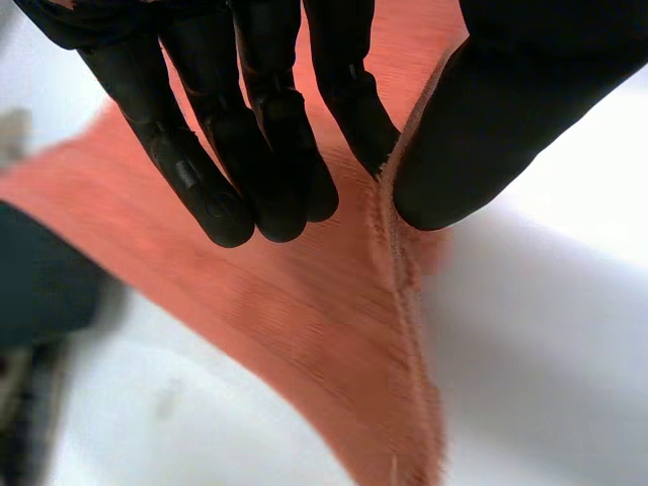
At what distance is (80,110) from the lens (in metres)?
0.391

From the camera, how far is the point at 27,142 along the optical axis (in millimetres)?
410

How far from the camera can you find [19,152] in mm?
408

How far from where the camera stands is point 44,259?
0.849 ft

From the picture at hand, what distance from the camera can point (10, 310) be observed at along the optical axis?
23.6 cm

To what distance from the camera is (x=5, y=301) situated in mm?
235
